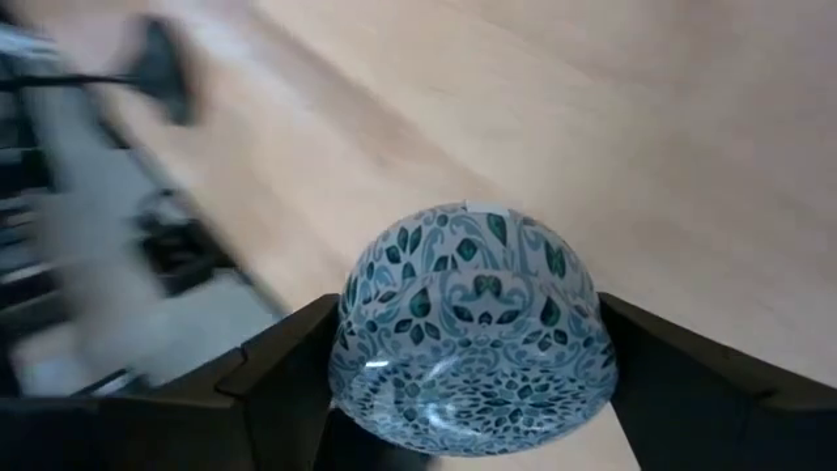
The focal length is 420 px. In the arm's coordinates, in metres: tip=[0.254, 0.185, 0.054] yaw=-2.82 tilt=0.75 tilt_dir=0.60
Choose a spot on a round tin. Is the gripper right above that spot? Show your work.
Round tin: pixel (470, 332)
Spot straight below the gripper: (461, 309)
Gap right in the picture ~ 0.016 m
Gap up in the picture ~ 0.017 m, ignoring height (the point only appears below the landing spot because of the viewpoint)
Picture right, in the arm's axes = (cos(yaw), sin(yaw)) = (cos(-2.82), sin(-2.82)) = (-0.949, -0.316)
Picture up, in the arm's axes = (-sin(yaw), cos(yaw)) = (0.316, -0.949)
Move = gap right * picture right + gap up * picture up = 0.016 * (-0.949, -0.316) + 0.017 * (0.316, -0.949) = (-0.010, -0.021) m
New position = tip + move = (0.254, 0.185) + (-0.010, -0.021) = (0.244, 0.164) m
Distance to move = sqrt((-0.010)**2 + (-0.021)**2) = 0.023 m
Lined up (within 0.02 m)? 0.023 >= 0.02, so no
